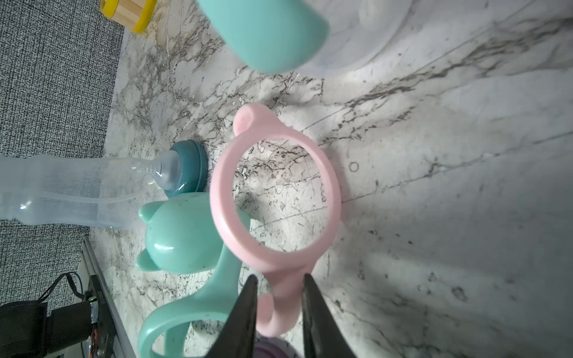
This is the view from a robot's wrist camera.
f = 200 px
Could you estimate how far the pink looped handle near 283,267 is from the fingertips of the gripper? about 19 mm
